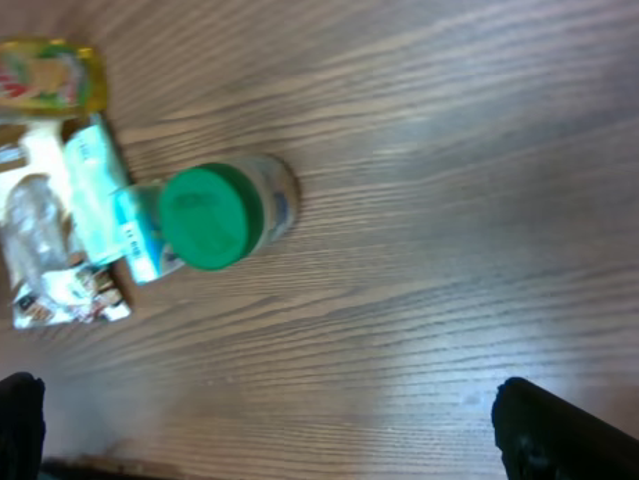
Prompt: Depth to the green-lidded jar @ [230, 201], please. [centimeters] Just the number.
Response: 26.6

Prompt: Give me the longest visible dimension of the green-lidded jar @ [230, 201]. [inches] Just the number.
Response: 3.9

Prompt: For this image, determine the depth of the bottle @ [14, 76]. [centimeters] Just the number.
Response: 30.8

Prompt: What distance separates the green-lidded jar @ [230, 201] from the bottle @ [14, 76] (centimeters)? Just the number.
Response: 18.3

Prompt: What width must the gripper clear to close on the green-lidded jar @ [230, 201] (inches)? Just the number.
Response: 2.4

